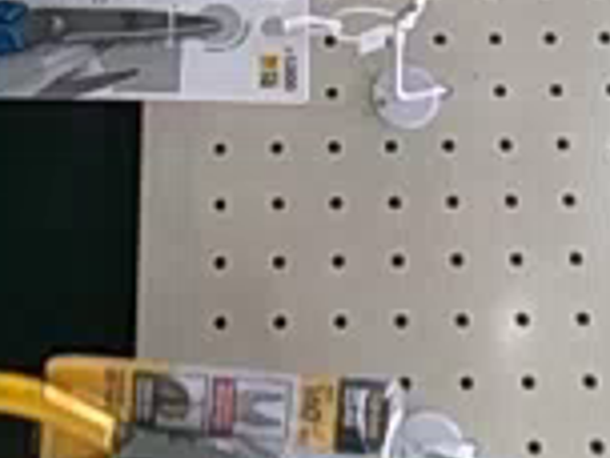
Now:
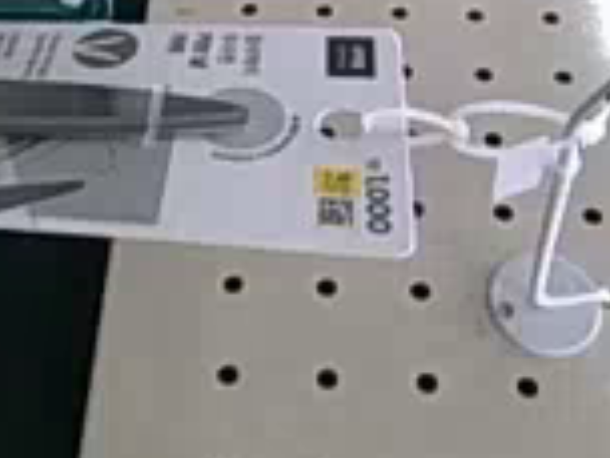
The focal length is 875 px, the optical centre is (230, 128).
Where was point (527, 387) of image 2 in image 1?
[391, 146]
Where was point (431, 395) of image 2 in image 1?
[336, 154]
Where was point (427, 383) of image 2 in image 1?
[334, 147]
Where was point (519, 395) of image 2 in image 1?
[386, 151]
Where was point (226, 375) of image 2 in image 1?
[219, 149]
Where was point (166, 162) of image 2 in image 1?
[180, 55]
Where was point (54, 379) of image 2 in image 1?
[119, 156]
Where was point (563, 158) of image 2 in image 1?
[395, 34]
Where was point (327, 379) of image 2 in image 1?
[277, 148]
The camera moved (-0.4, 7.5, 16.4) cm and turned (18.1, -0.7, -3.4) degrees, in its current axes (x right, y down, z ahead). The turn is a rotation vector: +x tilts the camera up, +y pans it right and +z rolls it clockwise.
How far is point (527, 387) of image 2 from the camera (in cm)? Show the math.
In image 1: (391, 146)
Lens distortion: small
Without the rotation = (391, 146) rotated by (-18.1, 0.7, 3.4) degrees = (402, 445)
Shift in x = 402 - 527 = -125 px
Pixels from centre = 402 - 230 = 172 px
Depth = (focal length * move right - pixels from centre * move ahead) / shift = (875 * (-0.4) - 172 * 16.4) / (-125) = (-350 - 2820.8) / (-125) = -3170.8 / (-125) = 25.4 cm
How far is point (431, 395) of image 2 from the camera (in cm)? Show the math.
In image 1: (336, 154)
Lens distortion: small
Without the rotation = (336, 154) rotated by (-18.1, 0.7, 3.4) degrees = (344, 450)
Shift in x = 344 - 431 = -87 px
Pixels from centre = 344 - 230 = 114 px
Depth = (focal length * move right - pixels from centre * move ahead) / shift = (875 * (-0.4) - 114 * 16.4) / (-87) = (-350 - 1869.6) / (-87) = -2219.6 / (-87) = 25.5 cm
